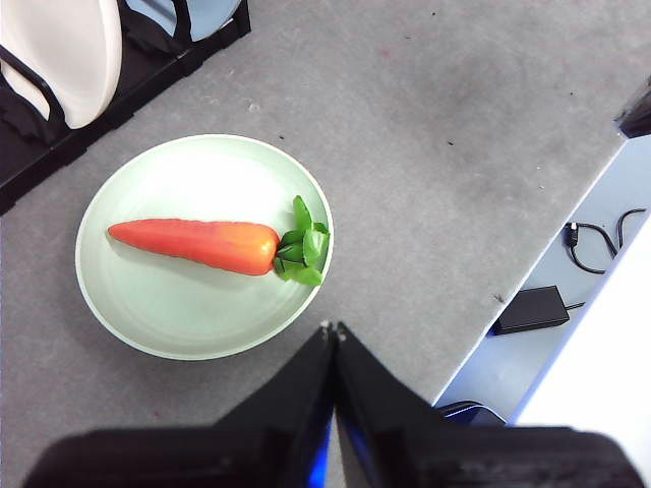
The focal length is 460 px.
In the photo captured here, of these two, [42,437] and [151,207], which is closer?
[42,437]

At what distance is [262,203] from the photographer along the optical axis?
408 mm

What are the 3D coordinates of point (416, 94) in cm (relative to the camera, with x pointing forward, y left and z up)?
(48.5, -8.7, 15.8)

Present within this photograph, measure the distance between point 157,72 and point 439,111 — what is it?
0.284 meters

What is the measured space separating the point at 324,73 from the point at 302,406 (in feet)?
1.505

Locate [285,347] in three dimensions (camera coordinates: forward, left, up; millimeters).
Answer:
(362, 37, -81)

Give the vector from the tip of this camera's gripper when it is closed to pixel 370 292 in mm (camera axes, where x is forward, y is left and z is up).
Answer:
(252, -31, -13)

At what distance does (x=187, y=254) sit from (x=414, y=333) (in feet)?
0.625

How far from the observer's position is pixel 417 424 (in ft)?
0.255

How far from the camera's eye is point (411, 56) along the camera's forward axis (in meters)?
0.509

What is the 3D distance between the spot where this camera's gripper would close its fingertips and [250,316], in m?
0.241

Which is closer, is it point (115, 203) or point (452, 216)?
point (115, 203)

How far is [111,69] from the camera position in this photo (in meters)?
0.361

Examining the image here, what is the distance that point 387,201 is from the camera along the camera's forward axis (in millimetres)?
425

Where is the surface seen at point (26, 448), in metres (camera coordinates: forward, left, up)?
(0.322, 0.213, -0.143)

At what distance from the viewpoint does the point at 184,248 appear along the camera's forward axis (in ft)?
1.184

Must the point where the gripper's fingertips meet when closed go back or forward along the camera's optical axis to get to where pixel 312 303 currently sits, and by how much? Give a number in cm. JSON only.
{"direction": "forward", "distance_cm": 24.5}

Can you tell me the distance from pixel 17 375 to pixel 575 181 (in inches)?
19.73

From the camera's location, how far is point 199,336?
354mm

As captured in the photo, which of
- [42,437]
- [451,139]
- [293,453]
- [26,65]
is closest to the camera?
[293,453]

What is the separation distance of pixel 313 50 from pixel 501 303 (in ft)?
1.084

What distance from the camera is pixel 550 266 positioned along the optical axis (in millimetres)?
1272

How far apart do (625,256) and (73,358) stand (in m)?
0.463

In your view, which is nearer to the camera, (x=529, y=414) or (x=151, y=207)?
(x=529, y=414)

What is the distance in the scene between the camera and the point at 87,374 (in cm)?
34.6

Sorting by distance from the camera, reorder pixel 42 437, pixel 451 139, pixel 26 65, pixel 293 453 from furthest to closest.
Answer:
pixel 451 139, pixel 26 65, pixel 42 437, pixel 293 453

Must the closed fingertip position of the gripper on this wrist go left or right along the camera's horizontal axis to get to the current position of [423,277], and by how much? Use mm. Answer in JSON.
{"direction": "right", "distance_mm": 77}
